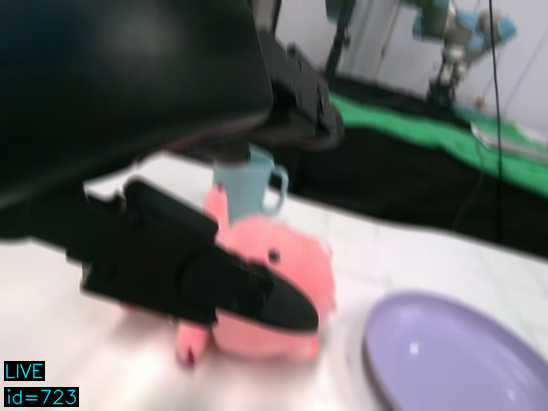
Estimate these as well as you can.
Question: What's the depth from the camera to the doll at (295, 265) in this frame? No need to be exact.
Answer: 0.28 meters.

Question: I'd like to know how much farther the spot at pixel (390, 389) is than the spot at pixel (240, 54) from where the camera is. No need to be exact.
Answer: 0.20 meters.

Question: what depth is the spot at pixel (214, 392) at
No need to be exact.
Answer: 0.25 meters.

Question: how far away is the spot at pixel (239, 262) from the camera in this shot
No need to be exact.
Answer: 0.11 meters.

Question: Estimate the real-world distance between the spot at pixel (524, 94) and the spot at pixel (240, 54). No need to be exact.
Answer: 2.27 meters.

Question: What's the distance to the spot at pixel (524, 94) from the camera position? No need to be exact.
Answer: 1.82 meters.

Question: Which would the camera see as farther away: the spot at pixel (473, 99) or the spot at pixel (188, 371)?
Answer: The spot at pixel (473, 99).

